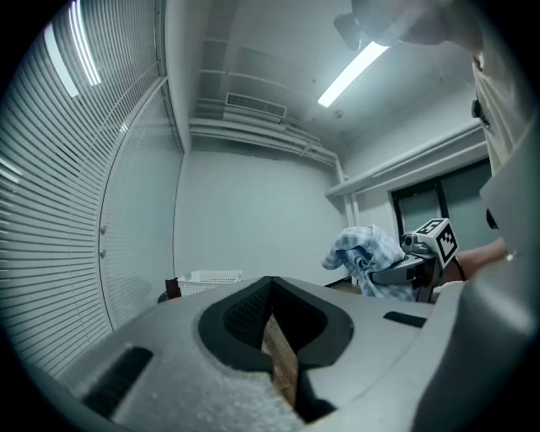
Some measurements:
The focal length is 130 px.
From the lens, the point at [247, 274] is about 5.8 feet away.
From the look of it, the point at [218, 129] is 5.3 feet from the camera.
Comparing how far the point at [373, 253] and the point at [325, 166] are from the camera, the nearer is the point at [373, 253].
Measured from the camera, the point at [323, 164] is 9.2 feet away.
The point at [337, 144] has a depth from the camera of 7.6 feet.
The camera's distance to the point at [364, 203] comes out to 7.1 feet.
